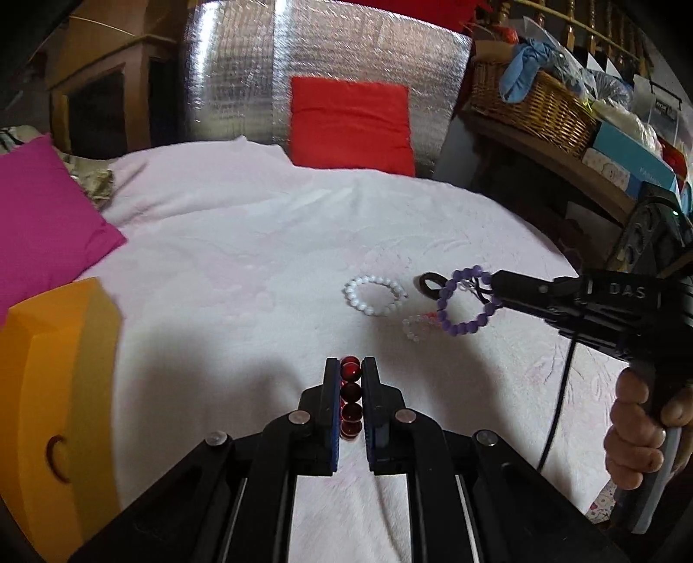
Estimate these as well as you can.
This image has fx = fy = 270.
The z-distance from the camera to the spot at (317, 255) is 34 cm.
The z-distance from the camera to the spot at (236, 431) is 18 cm.
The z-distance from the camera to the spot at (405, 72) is 67 cm.
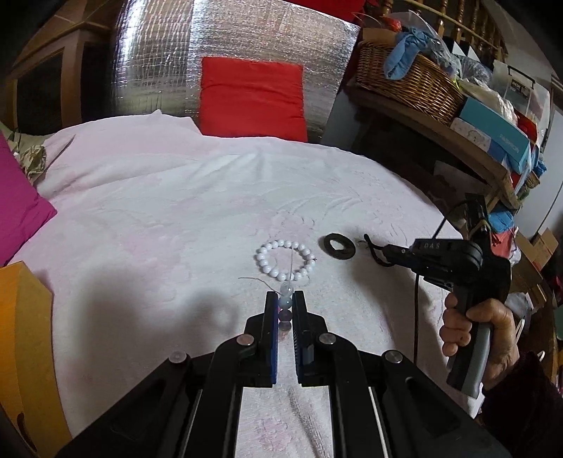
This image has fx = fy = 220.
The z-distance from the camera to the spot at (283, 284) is 23 cm.
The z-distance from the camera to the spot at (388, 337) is 21 cm.
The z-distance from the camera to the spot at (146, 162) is 36 cm.
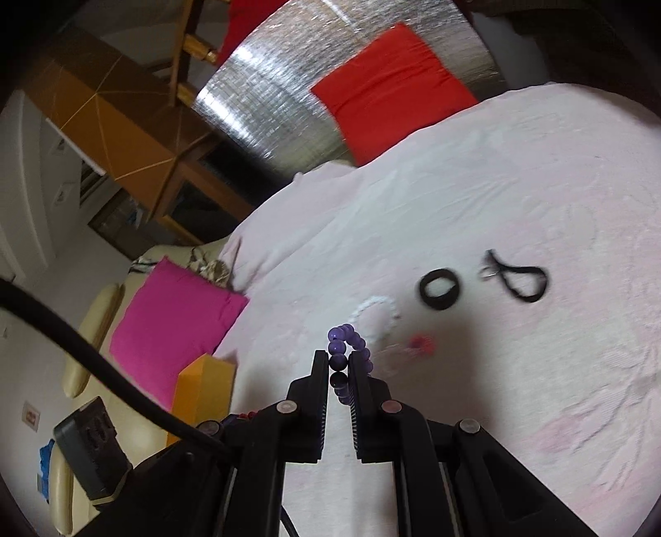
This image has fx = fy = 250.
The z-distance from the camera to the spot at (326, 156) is 90 cm.
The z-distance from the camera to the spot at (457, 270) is 23 cm.
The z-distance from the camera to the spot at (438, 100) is 47 cm.
